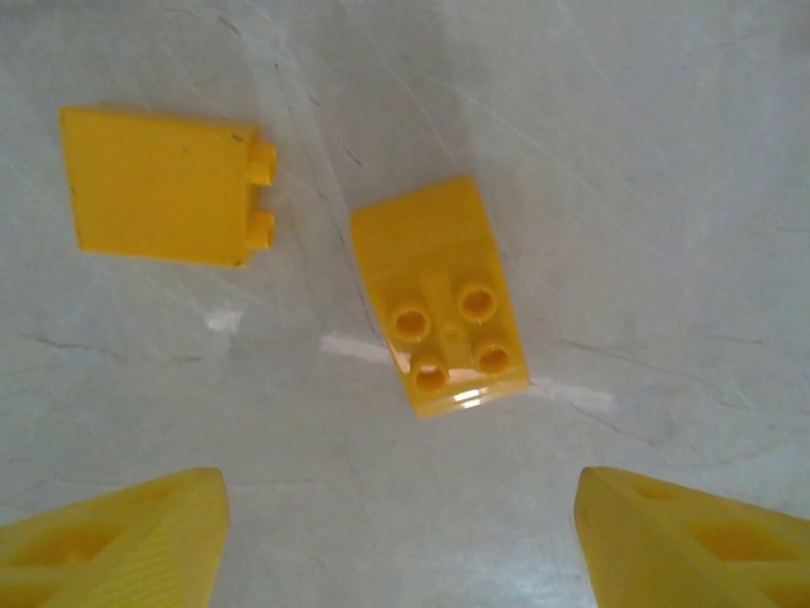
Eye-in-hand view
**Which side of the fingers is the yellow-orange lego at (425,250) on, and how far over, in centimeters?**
0.6 centimetres right

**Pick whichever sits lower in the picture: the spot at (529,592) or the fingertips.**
the spot at (529,592)

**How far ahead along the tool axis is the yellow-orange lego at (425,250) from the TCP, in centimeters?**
4.1 centimetres

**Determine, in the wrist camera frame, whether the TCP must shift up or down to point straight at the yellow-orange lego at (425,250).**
up

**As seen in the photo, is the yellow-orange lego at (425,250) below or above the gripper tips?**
above

